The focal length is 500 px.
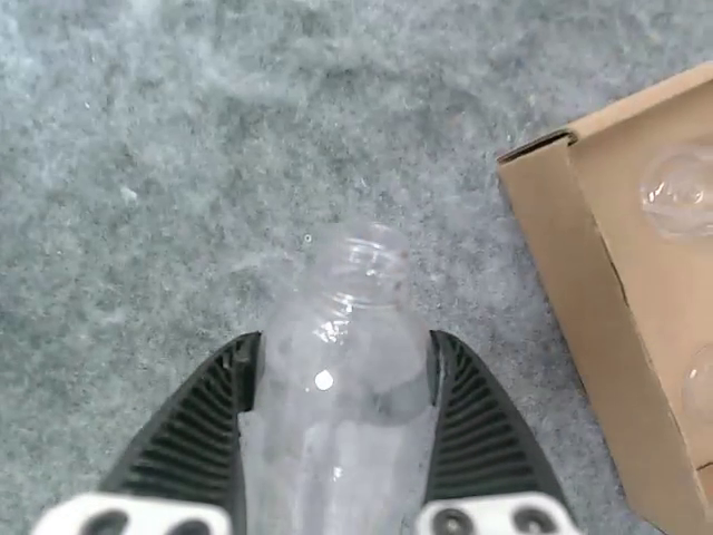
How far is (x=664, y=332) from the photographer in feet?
0.677

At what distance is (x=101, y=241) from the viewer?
17.3 cm

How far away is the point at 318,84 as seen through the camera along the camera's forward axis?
0.180 meters

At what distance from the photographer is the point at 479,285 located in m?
0.190

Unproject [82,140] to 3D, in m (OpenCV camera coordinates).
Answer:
(-0.096, -0.043, 0.171)

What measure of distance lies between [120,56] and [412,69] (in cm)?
10.1

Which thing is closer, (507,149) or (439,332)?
(439,332)

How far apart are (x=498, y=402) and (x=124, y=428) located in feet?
0.440

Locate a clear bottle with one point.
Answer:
[355, 333]

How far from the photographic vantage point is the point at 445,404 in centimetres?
10.9

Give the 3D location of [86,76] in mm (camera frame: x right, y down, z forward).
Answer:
(-95, -65, 171)

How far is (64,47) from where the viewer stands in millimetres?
169

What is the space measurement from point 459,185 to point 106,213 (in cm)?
12.5

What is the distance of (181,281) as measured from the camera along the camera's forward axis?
0.176 m

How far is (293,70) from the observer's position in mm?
178

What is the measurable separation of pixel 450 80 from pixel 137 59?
0.362ft
